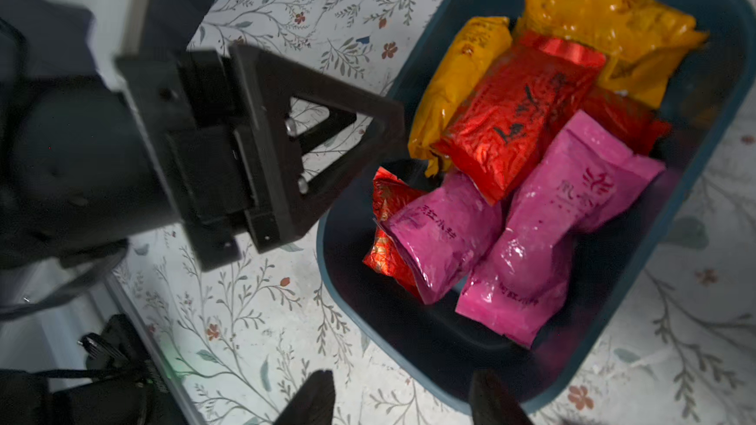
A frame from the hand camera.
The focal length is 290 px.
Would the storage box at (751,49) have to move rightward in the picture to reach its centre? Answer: no
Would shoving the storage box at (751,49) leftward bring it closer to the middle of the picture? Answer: yes
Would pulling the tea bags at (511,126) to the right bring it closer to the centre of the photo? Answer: no
